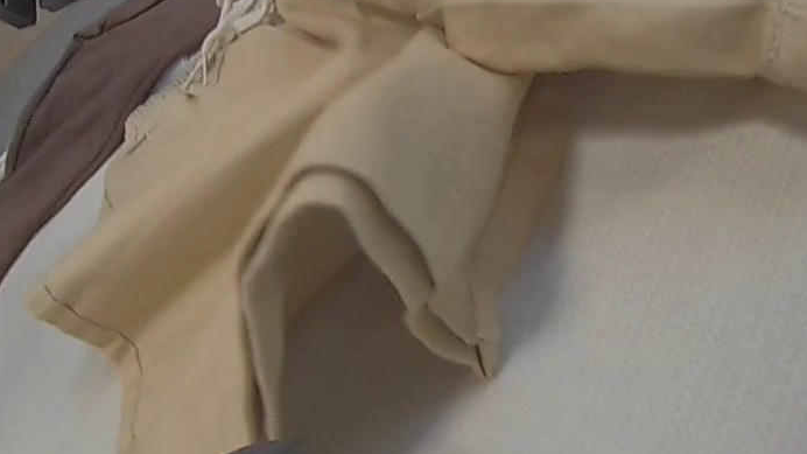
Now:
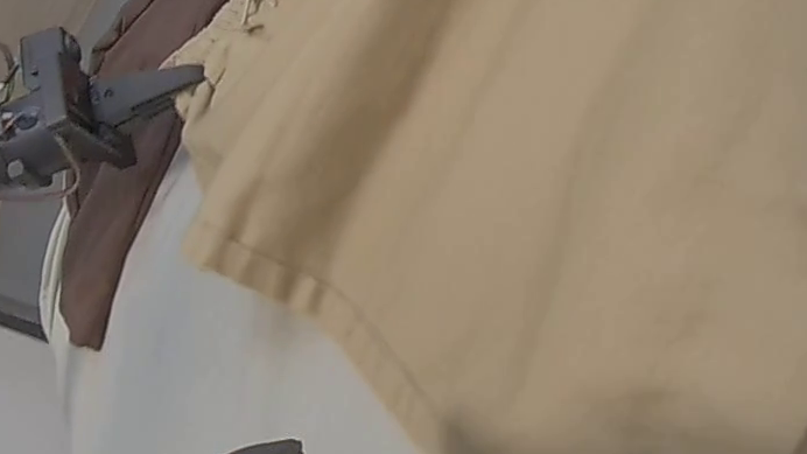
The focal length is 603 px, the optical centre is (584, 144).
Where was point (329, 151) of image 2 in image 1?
[157, 279]
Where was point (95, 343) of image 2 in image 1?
out of view
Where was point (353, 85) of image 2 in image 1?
[189, 236]
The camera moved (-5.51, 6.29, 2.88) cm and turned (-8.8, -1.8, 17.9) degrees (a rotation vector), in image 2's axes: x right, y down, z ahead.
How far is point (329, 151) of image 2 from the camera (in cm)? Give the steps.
Same point in image 1: (157, 279)
Lens distortion: too large to triangulate
Depth by eye ≈ 17.6 cm
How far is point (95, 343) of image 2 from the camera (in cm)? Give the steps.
Same point in image 1: out of view, so can't triangulate
Depth by eye ≈ 35.1 cm
